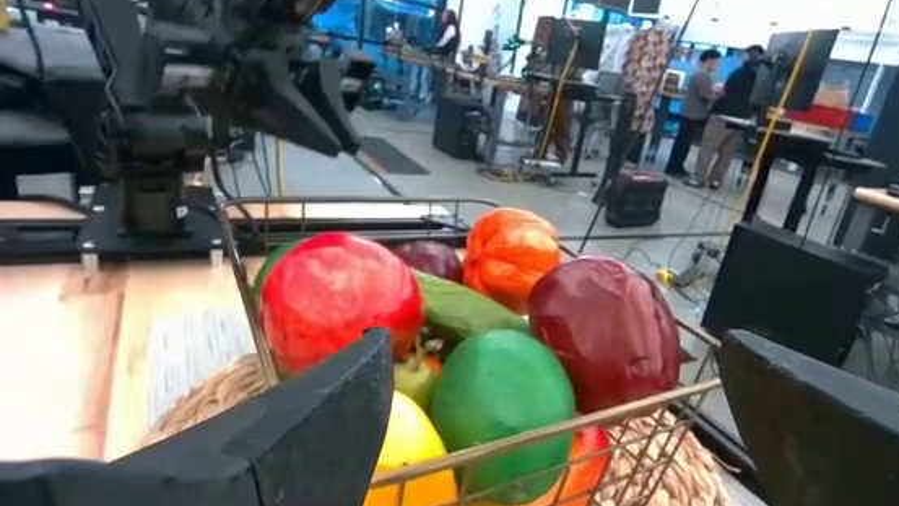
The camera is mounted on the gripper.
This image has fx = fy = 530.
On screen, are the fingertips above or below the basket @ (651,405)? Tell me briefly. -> In the frame, the fingertips are above the basket @ (651,405).
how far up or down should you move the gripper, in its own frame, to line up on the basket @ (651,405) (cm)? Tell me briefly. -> Shift 8.2 cm down.
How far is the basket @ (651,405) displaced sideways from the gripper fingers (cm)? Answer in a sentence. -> Seen from the wrist camera, the basket @ (651,405) is offset from the fingertips by 4.7 cm right.
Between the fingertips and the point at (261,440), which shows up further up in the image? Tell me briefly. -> The fingertips are further up in the image.
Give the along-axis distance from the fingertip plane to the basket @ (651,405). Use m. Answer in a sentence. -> The forward distance from the fingertips along the approach axis to the basket @ (651,405) is 0.093 m.
